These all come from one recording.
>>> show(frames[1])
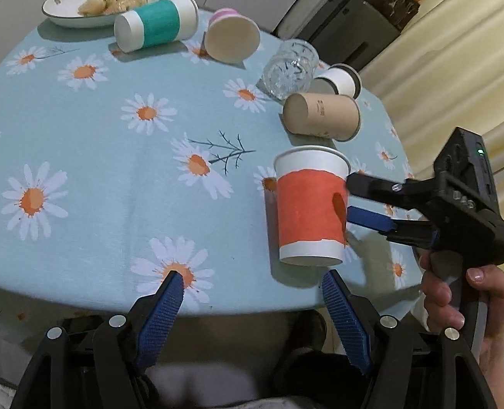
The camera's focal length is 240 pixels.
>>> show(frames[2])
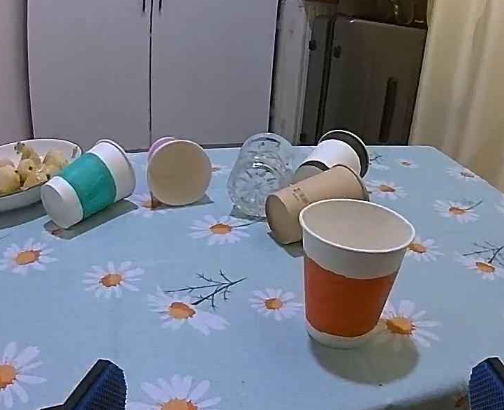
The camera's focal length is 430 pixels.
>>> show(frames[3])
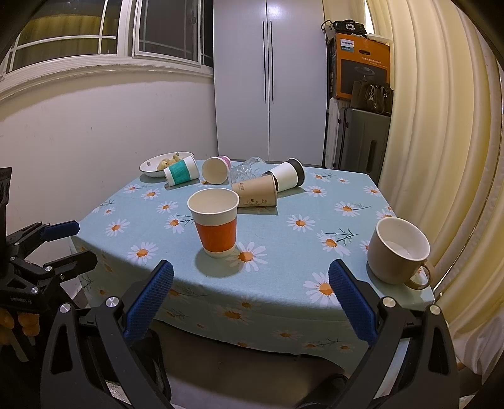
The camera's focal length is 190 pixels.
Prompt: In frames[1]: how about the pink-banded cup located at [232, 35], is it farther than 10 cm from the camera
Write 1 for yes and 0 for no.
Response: 1

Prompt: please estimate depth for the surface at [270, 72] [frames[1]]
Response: Roughly 28.4 cm.

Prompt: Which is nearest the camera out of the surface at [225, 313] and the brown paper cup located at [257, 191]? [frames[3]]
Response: The surface at [225, 313] is in front.

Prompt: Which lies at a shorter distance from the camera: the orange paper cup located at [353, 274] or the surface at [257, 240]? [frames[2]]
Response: Pretty sure it's the orange paper cup located at [353, 274].

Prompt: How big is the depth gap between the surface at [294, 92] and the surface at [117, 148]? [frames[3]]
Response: About 65.9 cm further away.

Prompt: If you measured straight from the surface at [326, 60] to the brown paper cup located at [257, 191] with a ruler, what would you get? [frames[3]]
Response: The distance is about 156.3 cm.

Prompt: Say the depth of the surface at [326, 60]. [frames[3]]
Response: Close to 115.9 cm.

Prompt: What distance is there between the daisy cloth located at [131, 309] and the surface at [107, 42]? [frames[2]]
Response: About 149.3 cm.

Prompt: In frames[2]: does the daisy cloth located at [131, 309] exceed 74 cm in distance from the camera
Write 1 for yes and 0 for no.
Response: 0

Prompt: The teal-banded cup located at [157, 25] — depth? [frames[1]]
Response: Approximately 20.2 cm.

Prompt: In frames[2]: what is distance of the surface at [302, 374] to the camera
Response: 27.3 cm.

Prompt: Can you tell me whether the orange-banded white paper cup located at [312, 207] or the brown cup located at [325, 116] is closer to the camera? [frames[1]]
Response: The orange-banded white paper cup is nearer.

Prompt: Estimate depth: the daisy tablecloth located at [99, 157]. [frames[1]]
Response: Approximately 16.6 cm.

